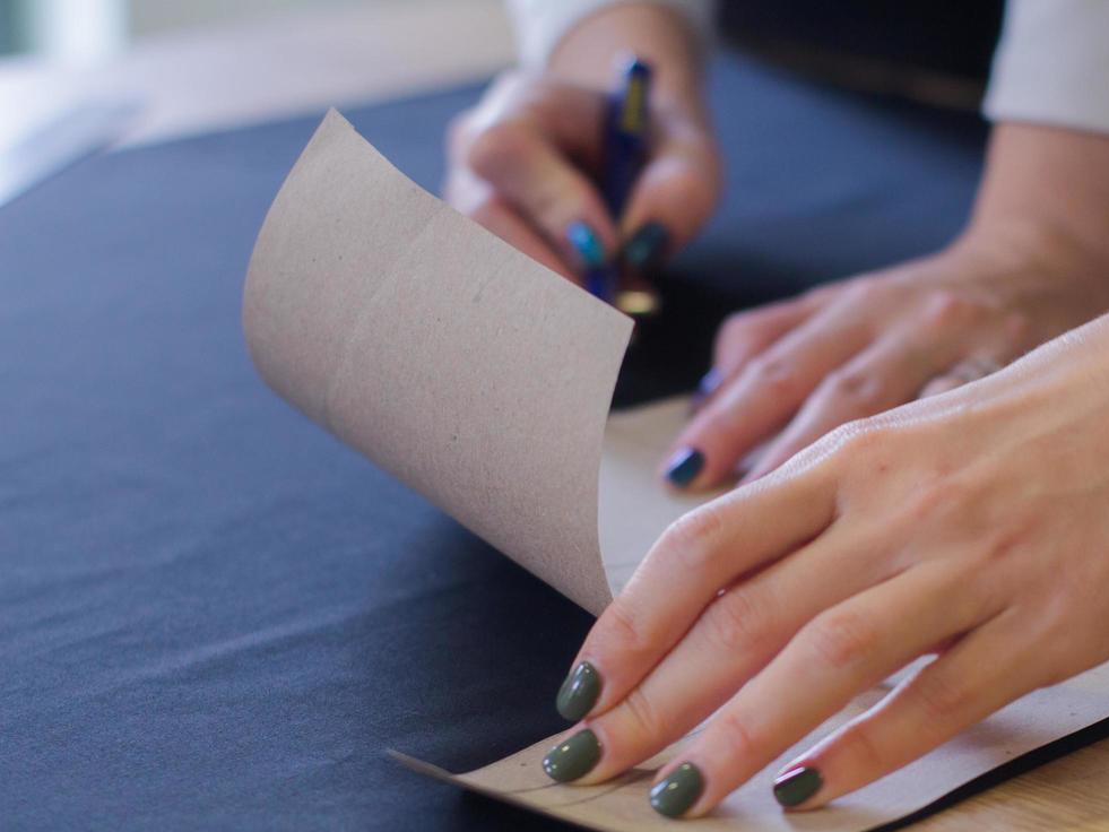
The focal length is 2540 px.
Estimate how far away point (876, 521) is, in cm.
60.7
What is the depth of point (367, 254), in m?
0.634
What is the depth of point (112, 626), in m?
0.663
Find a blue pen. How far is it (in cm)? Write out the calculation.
Position in the image: (621, 155)
Edge pixels: (600, 297), (637, 59)
Span in the image = √((637 - 600)² + (297 - 59)²) = 241 px
Real span ≈ 9.5 cm
Distance = focal length · real span / span in the image = 2540 · 9.5 / 241 = 100.1 cm
